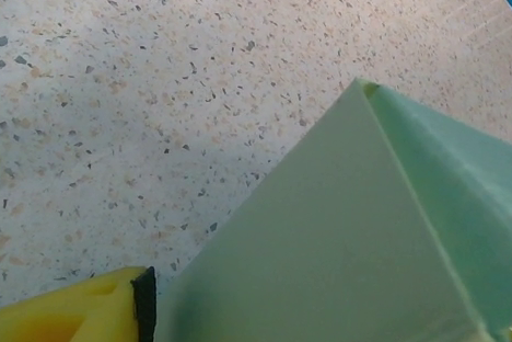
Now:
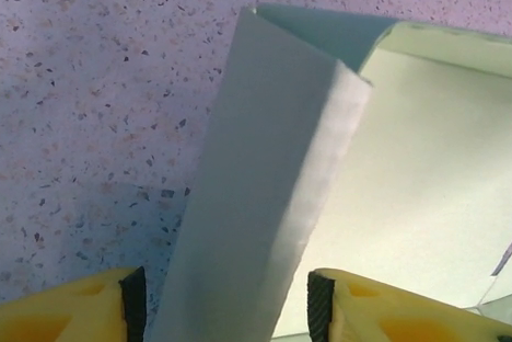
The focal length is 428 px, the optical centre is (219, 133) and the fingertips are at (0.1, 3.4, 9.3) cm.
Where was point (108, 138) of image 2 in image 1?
[136, 233]
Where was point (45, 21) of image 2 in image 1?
[94, 101]
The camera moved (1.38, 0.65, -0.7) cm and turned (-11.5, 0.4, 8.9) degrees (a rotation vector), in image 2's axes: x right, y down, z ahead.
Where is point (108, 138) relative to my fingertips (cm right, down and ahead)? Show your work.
Match in image 1: (136, 233)
Lens distortion: small
Corrected for the turn = (136, 233) rotated by (11.5, -0.4, -8.9) degrees = (145, 157)
Parallax in x = 145 - 108 = 37 px
Pixels from centre = 145 - 219 = -74 px
Depth = (focal length * move right - pixels from centre * move ahead) / parallax = (428 * 1.38 - (-74) * (-0.7)) / 37 = (590.64 - 51.8) / 37 = 538.84 / 37 = 14.6 cm
Right of the camera = (x - centre x) * depth / focal length = (108 - 219) * 14.6 / 428 = -3.8 cm
Down from the camera = (y - centre y) * depth / focal length = (138 - 133) * 14.6 / 428 = 0.2 cm
Offset = (right, down, depth) - fingertips = (-3.8, 0.2, 14.6) - (0.1, 3.4, 9.3) = (-3.9, -3.2, 5.3) cm
Would the fingertips close on that exact spot? no
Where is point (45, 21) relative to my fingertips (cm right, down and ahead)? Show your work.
Match in image 1: (94, 101)
Lens distortion: small
Corrected for the turn = (94, 101) rotated by (11.5, -0.4, -8.9) degrees = (76, 33)
Parallax in x = 76 - 45 = 31 px
Pixels from centre = 76 - 219 = -143 px
Depth = (focal length * move right - pixels from centre * move ahead) / parallax = (428 * 1.38 - (-143) * (-0.7)) / 31 = (590.64 - 100.1) / 31 = 490.54 / 31 = 15.8 cm
Right of the camera = (x - centre x) * depth / focal length = (45 - 219) * 15.8 / 428 = -6.4 cm
Down from the camera = (y - centre y) * depth / focal length = (21 - 133) * 15.8 / 428 = -4.1 cm
Offset = (right, down, depth) - fingertips = (-6.4, -4.1, 15.8) - (0.1, 3.4, 9.3) = (-6.5, -7.5, 6.5) cm
Would the fingertips close on that exact spot? no
